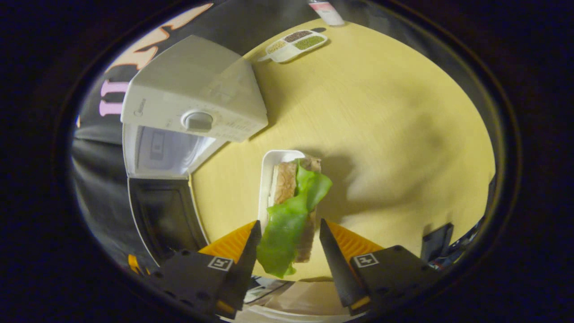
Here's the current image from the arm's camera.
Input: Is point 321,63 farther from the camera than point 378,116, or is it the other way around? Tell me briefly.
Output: Point 321,63 is farther.
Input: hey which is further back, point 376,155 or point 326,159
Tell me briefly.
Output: Point 326,159.
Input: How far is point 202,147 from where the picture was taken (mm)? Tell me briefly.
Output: Looks like 327 mm.
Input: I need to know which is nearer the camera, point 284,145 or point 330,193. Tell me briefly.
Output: That's point 330,193.
